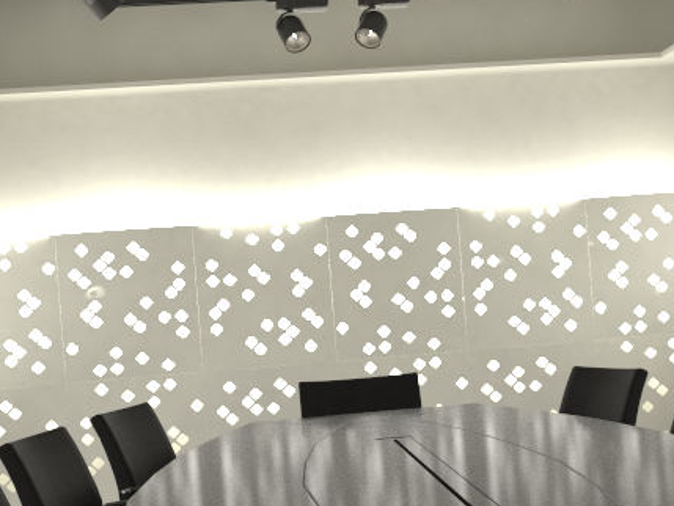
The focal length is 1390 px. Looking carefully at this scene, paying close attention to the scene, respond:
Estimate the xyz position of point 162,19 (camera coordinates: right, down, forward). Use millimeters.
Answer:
(-784, -1053, 6410)

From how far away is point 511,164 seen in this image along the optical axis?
6479mm

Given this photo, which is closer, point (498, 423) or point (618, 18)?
point (498, 423)

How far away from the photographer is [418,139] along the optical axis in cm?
646

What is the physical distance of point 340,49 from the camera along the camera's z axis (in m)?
6.45

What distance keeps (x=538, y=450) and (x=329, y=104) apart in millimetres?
3612

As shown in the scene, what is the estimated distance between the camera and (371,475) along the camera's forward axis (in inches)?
112

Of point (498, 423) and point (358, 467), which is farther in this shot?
point (498, 423)

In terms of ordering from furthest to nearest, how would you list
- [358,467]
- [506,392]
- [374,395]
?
[506,392]
[374,395]
[358,467]

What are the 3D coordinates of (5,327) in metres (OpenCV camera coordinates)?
(-1.44, 0.33, 6.17)

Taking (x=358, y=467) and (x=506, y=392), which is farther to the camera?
(x=506, y=392)

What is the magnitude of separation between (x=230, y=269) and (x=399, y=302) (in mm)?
800

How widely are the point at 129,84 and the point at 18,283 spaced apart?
39.3 inches

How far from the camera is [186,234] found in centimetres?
623

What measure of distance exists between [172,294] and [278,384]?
63 cm

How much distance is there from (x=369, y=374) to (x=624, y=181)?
1.52 metres

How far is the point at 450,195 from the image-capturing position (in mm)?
6457

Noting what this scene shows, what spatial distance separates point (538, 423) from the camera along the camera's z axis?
365 centimetres

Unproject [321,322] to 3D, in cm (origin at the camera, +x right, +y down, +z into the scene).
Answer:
(-7, 32, 639)

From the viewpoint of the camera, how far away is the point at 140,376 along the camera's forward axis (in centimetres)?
622

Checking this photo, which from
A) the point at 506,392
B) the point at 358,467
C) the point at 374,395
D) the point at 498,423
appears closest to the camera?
the point at 358,467

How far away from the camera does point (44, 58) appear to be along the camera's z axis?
251 inches

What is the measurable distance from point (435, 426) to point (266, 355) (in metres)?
2.49
